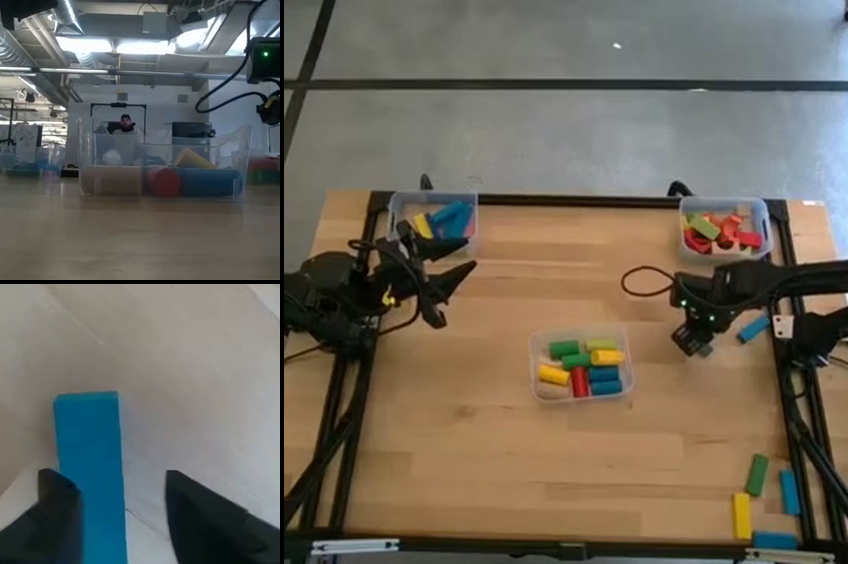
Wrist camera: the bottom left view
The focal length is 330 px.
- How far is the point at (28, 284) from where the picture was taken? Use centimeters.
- approx. 12.2 centimeters
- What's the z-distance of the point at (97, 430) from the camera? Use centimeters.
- approx. 10.3 centimeters
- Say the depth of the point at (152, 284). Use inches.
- approx. 4.9 inches
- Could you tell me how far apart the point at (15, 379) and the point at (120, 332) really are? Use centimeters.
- approx. 4.5 centimeters
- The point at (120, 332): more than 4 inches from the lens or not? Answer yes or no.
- yes
